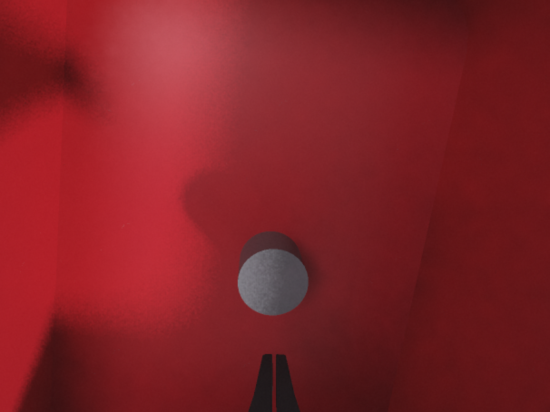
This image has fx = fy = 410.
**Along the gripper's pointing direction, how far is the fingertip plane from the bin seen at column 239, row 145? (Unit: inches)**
2.2

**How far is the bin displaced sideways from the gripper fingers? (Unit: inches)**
left by 0.5

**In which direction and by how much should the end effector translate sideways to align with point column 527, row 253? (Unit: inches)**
right by 2.4

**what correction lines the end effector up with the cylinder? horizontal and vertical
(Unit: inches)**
left by 0.0; up by 0.3

